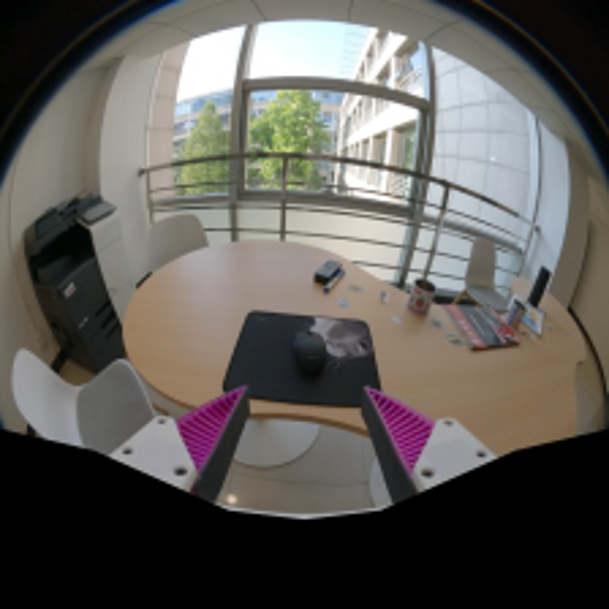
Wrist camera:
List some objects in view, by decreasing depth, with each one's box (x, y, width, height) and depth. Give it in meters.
white chair: [454, 237, 54, 73], 1.447 m
white chair: [150, 215, 59, 57], 1.148 m
white cabinet: [84, 209, 52, 112], 0.987 m
small black box: [315, 261, 28, 24], 0.740 m
mug: [408, 280, 27, 35], 0.591 m
magazine: [443, 304, 76, 47], 0.591 m
black mouse pad: [223, 310, 158, 98], 0.464 m
black computer mouse: [294, 332, 32, 43], 0.445 m

